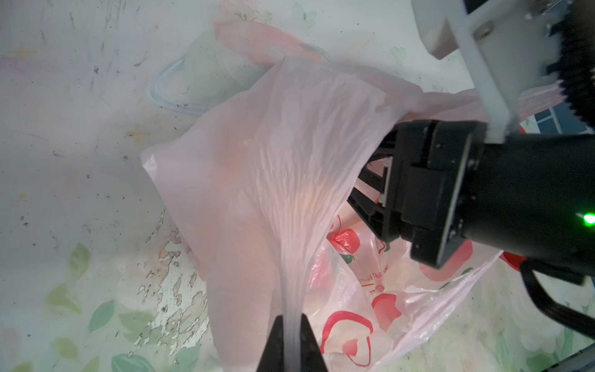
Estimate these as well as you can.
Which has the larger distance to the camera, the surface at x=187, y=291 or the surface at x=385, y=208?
The surface at x=187, y=291
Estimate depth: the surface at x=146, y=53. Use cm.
26.8 cm
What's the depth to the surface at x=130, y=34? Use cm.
26.8 cm
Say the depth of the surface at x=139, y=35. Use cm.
27.1 cm
